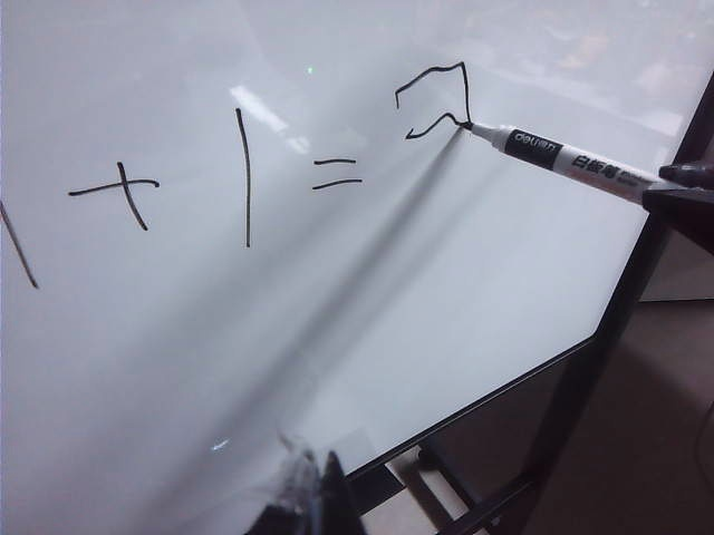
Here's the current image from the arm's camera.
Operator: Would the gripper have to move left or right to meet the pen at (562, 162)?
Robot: right
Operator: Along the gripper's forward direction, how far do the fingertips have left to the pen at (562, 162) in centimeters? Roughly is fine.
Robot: 19
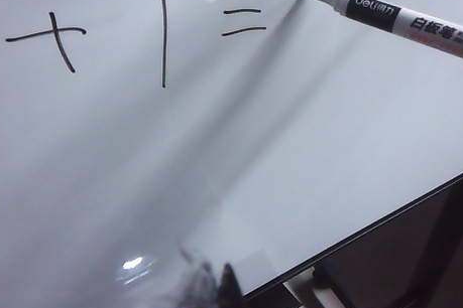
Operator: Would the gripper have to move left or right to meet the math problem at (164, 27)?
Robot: left
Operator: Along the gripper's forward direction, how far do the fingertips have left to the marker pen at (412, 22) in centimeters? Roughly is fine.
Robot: 16
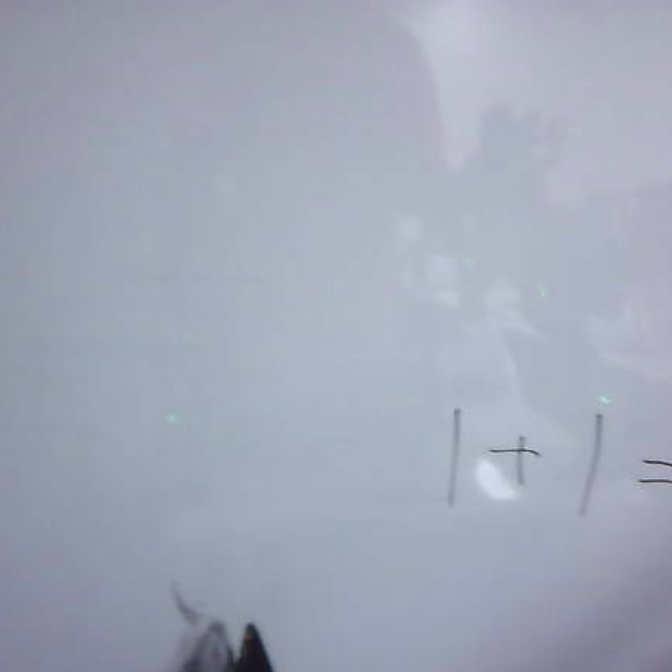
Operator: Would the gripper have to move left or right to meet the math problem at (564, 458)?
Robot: right
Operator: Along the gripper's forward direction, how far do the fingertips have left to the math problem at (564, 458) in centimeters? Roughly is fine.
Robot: 31
